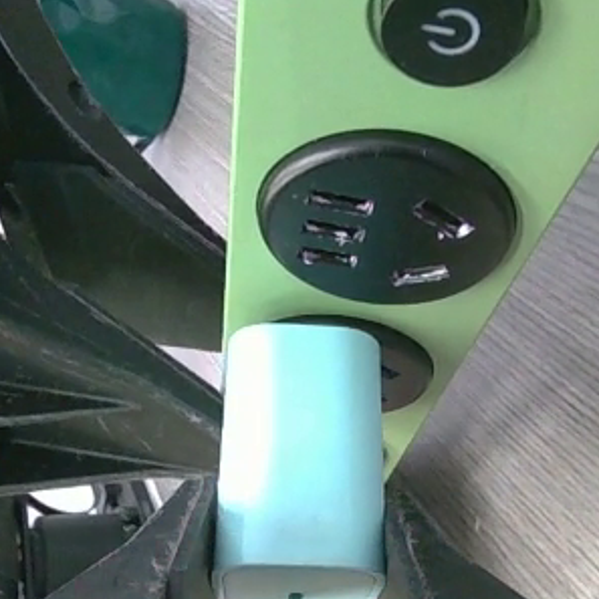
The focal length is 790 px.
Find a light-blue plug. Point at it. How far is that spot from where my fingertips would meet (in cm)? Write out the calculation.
Where the fingertips would meet: at (304, 506), depth: about 14.9 cm
Light-blue plug: at (301, 472), depth: about 12.0 cm
Forward = object depth - fingertip depth = 12.0 - 14.9 = -2.9 cm
Right of the fingertips: about 0.0 cm
Down from the fingertips: about -0.8 cm
Total distance = sqrt(forward^2 + right^2 + down^2) = sqrt((-2.9)^2 + 0.0^2 + (-0.8)^2) = 3.0 cm
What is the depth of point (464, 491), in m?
0.232
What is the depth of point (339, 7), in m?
0.080
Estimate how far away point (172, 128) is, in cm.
47.9
